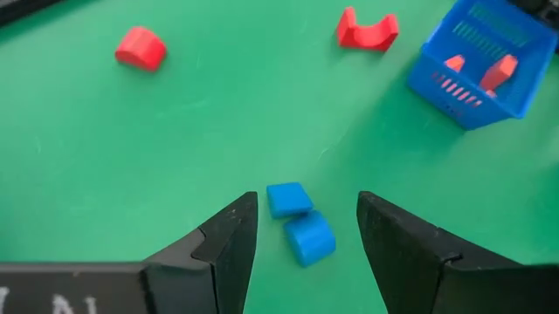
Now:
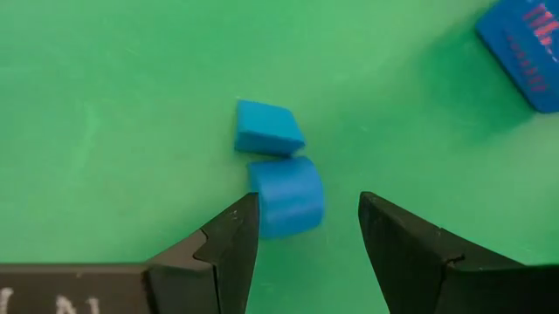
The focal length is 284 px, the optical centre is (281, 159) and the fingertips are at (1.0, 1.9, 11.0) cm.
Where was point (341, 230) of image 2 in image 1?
[349, 253]
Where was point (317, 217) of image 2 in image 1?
[331, 249]
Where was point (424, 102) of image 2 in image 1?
[383, 147]
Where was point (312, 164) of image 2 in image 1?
[321, 214]
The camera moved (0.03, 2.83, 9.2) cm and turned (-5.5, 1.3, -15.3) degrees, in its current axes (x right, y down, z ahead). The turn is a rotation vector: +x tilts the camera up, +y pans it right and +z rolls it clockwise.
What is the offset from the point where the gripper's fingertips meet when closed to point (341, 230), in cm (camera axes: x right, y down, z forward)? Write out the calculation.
Match in image 1: (349, 253)
Lens distortion: small
Corrected for the turn = (349, 253) rotated by (5.5, -1.3, 15.3) degrees = (318, 237)
Parallax in x = 318 − 341 = -23 px
Pixels from centre = 318 − 281 = 37 px
Depth = (focal length × move right − pixels from centre × move ahead) / parallax = (284 × 0.03 − 37 × 9.2) / (-23) = (8.52 − 340.4) / (-23) = -331.88 / (-23) = 14.4 cm
Right of the camera = (x − centre x) × depth / focal length = (341 − 281) × 14.4 / 284 = 3.0 cm
Down from the camera = (y − centre y) × depth / focal length = (230 − 159) × 14.4 / 284 = 3.6 cm
Offset = (right, down, depth) − fingertips = (3.0, 3.6, 14.4) − (1.0, 1.9, 11.0) = (2.0, 1.7, 3.4) cm
Would closing now pinch that exact spot? no
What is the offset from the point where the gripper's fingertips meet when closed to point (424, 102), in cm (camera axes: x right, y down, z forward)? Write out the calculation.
Match in image 1: (383, 147)
Lens distortion: small
Corrected for the turn = (383, 147) rotated by (5.5, -1.3, 15.3) degrees = (379, 147)
Parallax in x = 379 − 424 = -45 px
Pixels from centre = 379 − 281 = 98 px
Depth = (focal length × move right − pixels from centre × move ahead) / parallax = (284 × 0.03 − 98 × 9.2) / (-45) = (8.52 − 901.6) / (-45) = -893.08 / (-45) = 19.8 cm
Right of the camera = (x − centre x) × depth / focal length = (424 − 281) × 19.8 / 284 = 10.0 cm
Down from the camera = (y − centre y) × depth / focal length = (102 − 159) × 19.8 / 284 = -4.0 cm
Offset = (right, down, depth) − fingertips = (10.0, -4.0, 19.8) − (1.0, 1.9, 11.0) = (9.0, -5.9, 8.8) cm
Would closing now pinch that exact spot? no
